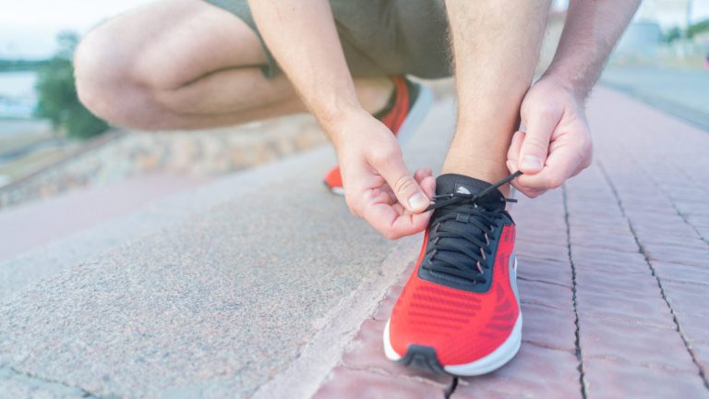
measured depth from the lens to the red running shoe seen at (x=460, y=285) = 61 cm
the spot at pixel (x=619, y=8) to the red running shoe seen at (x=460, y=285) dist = 38 cm
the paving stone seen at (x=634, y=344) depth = 62 cm
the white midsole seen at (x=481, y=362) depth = 57 cm
